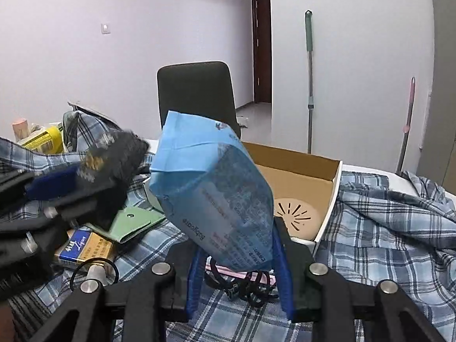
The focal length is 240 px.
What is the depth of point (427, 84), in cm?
94.6
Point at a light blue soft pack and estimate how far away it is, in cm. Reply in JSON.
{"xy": [207, 183], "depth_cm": 7.7}
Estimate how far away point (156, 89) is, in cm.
222.1
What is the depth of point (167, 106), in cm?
112.8
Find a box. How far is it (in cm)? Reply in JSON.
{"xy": [309, 178], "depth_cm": 38.6}
